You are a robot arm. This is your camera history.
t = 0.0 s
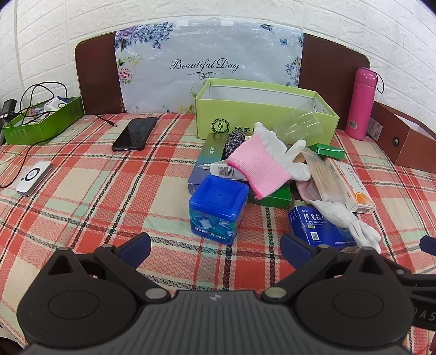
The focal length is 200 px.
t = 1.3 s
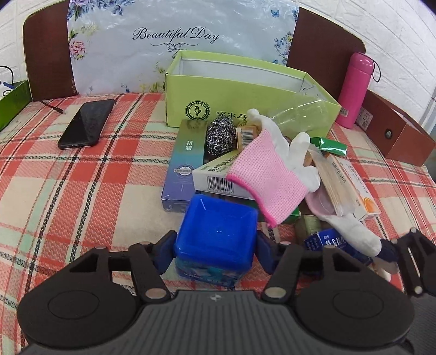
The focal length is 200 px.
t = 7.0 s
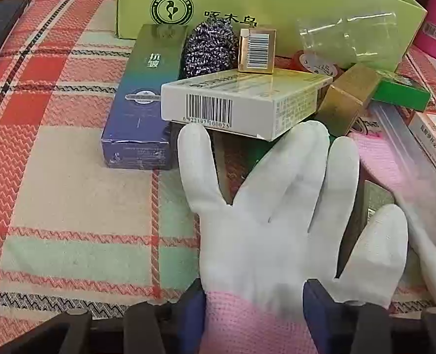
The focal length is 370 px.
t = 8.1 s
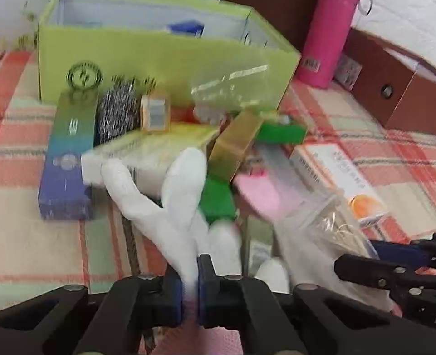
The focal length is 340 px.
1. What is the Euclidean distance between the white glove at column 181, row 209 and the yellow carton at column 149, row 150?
Approx. 3.8 inches
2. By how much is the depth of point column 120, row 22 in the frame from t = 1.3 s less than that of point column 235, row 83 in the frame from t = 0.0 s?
7.1 inches
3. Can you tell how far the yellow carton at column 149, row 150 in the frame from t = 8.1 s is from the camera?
Approx. 9.7 inches
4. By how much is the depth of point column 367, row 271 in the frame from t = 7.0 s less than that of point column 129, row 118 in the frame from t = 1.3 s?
6.0 inches
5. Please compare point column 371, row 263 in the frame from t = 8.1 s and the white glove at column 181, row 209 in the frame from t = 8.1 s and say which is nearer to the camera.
The white glove at column 181, row 209 in the frame from t = 8.1 s
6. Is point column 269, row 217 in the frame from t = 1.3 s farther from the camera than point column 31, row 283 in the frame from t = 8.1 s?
No
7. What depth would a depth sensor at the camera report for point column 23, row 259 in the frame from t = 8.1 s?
Approx. 7.5 inches
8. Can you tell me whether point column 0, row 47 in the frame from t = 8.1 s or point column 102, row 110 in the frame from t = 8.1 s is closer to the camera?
Point column 102, row 110 in the frame from t = 8.1 s
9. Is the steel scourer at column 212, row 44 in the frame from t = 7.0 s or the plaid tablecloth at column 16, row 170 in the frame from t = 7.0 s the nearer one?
The plaid tablecloth
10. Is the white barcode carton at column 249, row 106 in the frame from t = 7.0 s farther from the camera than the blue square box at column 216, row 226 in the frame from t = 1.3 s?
Yes
